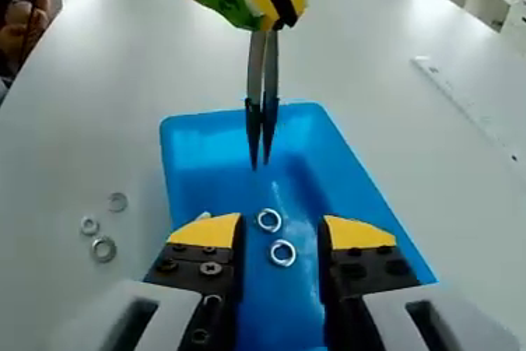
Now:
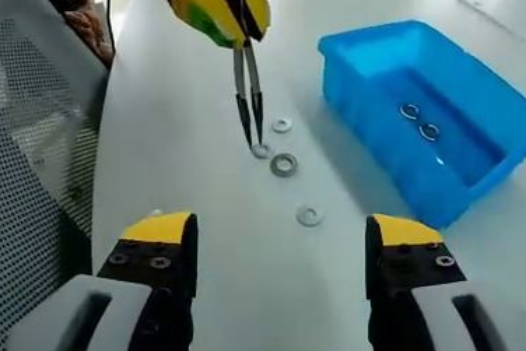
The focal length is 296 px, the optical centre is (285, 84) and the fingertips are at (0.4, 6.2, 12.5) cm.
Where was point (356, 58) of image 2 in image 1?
[207, 146]
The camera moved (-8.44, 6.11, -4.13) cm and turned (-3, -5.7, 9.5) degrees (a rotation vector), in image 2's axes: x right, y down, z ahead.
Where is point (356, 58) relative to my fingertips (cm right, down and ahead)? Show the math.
In image 1: (207, 146)
Lens distortion: small
Without the rotation = (207, 146) rotated by (3, 5.7, -9.5) degrees = (248, 138)
Shift in x = 248 - 356 = -108 px
Pixels from centre = 248 - 285 = -37 px
Depth = (focal length · move right - pixels from centre · move ahead) / shift = (296 · (-8.44) - (-37) · (-4.13)) / (-108) = (-2498.24 - 152.81) / (-108) = -2651.05 / (-108) = 24.5 cm
Right of the camera ≈ 6.0 cm
Down from the camera ≈ -2.3 cm
Offset = (right, down, depth) - fingertips = (6.0, -2.3, 24.5) - (0.4, 6.2, 12.5) = (5.6, -8.5, 12.0) cm
Between the fingers? no
